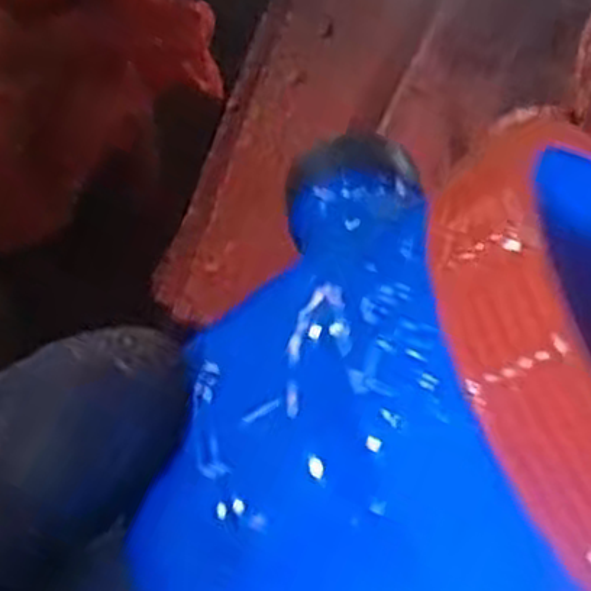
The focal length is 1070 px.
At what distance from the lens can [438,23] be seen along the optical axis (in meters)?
0.50

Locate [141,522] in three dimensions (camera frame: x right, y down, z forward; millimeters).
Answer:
(-21, 31, 142)

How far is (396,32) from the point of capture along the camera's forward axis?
0.53m

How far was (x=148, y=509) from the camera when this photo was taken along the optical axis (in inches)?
5.56

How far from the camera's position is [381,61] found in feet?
1.74

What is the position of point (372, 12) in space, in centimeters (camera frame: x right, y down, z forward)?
(3.7, -13.5, 53.5)

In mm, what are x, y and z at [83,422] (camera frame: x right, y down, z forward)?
(-28, 17, 142)

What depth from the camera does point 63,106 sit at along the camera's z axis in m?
0.62

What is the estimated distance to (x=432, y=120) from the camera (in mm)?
491

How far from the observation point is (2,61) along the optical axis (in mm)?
634

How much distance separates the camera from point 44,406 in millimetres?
143

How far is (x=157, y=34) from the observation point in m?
0.64
